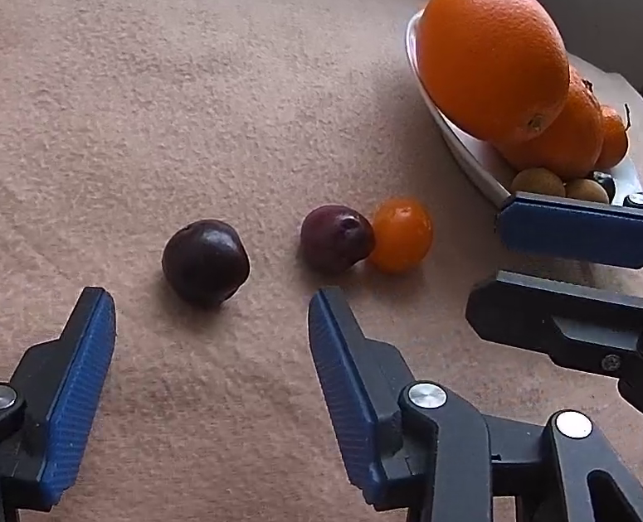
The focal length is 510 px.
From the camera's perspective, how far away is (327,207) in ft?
0.569

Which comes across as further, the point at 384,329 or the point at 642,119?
the point at 642,119

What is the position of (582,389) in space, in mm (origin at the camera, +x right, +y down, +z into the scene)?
(118, 61, 203)

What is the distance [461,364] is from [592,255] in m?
0.060

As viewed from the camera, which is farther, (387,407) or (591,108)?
(591,108)

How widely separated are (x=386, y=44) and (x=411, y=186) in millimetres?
110

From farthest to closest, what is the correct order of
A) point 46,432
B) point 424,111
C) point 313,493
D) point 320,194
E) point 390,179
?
point 424,111 → point 390,179 → point 320,194 → point 313,493 → point 46,432

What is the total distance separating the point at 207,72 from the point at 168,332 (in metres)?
0.117

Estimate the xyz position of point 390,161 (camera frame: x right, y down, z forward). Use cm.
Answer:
(3.1, -4.3, 22.3)

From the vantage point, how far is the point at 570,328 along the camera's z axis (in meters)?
0.111

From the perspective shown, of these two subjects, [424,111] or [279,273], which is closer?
[279,273]

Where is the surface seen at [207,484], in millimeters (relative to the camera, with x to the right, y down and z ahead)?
(-26, 59, 121)

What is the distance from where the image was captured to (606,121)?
261 mm

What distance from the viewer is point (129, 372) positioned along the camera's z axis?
126 millimetres

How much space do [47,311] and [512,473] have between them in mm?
117

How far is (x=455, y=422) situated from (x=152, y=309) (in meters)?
0.092

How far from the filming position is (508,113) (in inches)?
7.15

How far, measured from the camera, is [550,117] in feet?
0.622

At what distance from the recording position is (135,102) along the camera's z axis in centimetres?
17.6

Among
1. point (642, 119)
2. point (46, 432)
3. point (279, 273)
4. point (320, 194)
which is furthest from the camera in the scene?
point (642, 119)

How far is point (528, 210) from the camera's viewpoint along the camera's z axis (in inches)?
5.88

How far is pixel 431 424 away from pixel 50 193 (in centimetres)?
12.7

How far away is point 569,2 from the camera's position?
586 mm
